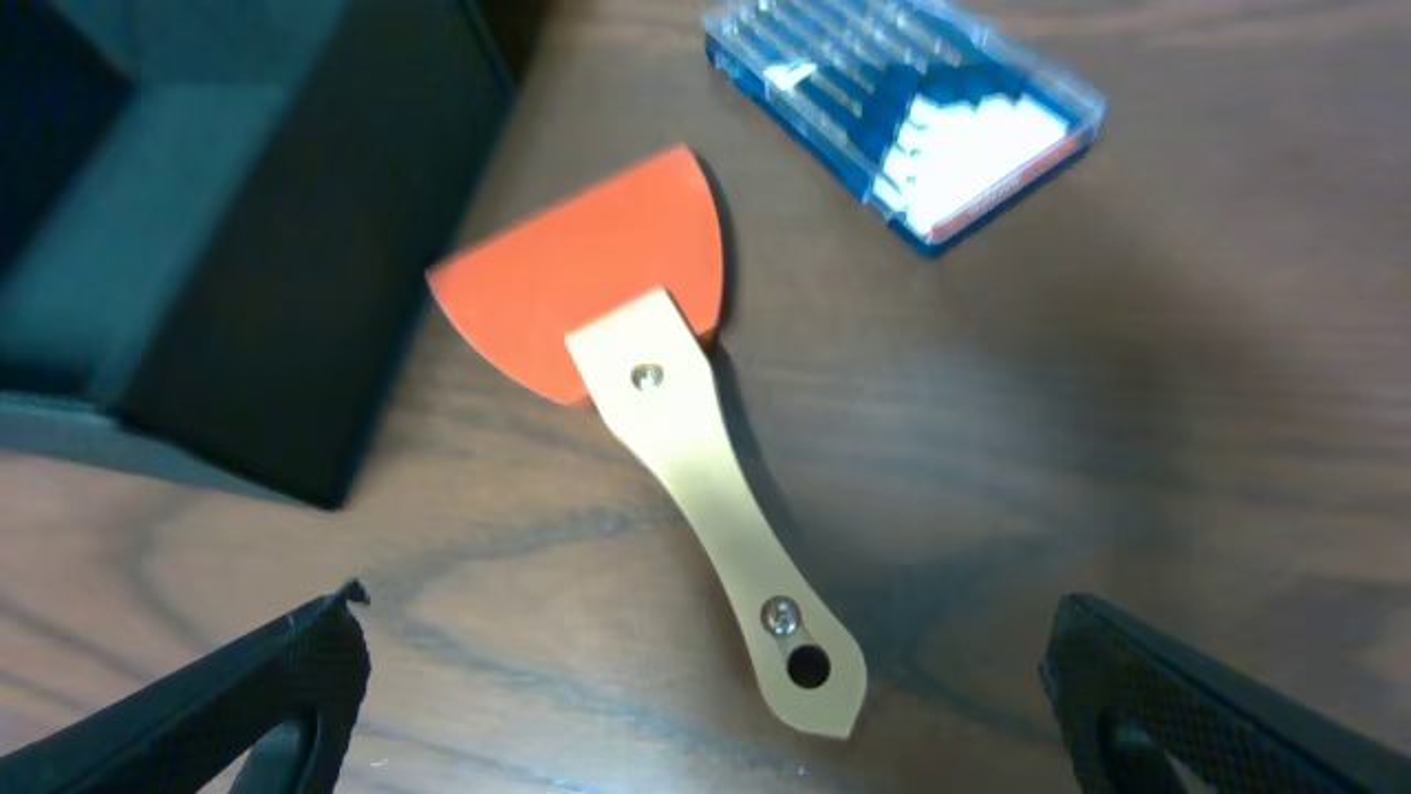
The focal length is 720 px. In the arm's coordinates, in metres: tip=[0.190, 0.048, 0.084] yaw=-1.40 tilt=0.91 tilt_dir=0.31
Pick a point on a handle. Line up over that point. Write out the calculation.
Handle: at (640, 356)
Where the gripper would land: (759, 700)
Error right in the picture ~ -0.032 m
Error up in the picture ~ 0.093 m
Picture right, in the arm's axes = (cos(yaw), sin(yaw)) = (cos(-1.40), sin(-1.40)) = (0.170, -0.985)
Picture up, in the arm's axes = (-sin(yaw), cos(yaw)) = (0.985, 0.170)
Move = error right * picture right + error up * picture up = -0.032 * (0.170, -0.985) + 0.093 * (0.985, 0.170) = (0.086, 0.047) m
New position = tip + move = (0.190, 0.048) + (0.086, 0.047) = (0.276, 0.095) m
Length of the move = sqrt(0.086**2 + 0.047**2) = 0.098 m
Lined up already (within 0.02 m)? 0.098 >= 0.02, so no
